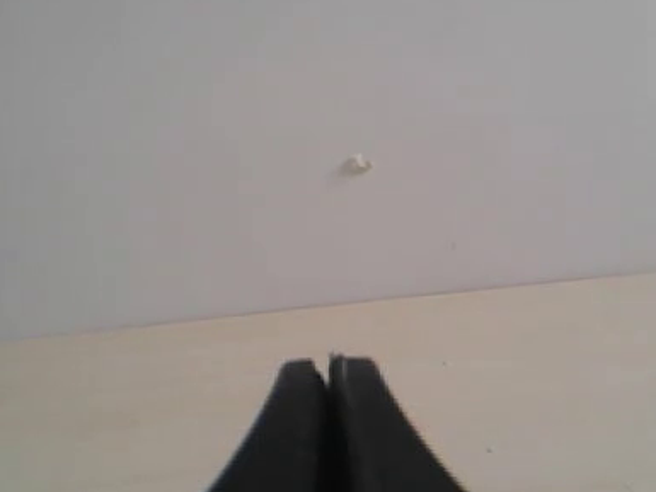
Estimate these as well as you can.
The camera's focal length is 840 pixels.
Not the pixel distance, the real one: how far is point (x=610, y=450) from point (x=445, y=310)? I need it in cm. Roughly is fine. Tell me briefly.
My estimate is 22 centimeters.
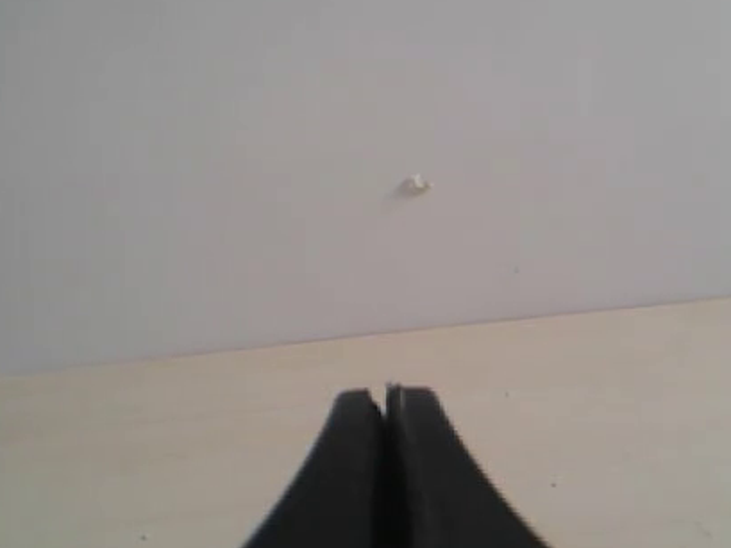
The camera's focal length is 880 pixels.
Not the pixel distance, the real one: how far is point (x=624, y=541) from point (x=2, y=249)? I need it in cm. Roughly is fine. Tell me briefly.
My estimate is 47 centimeters.
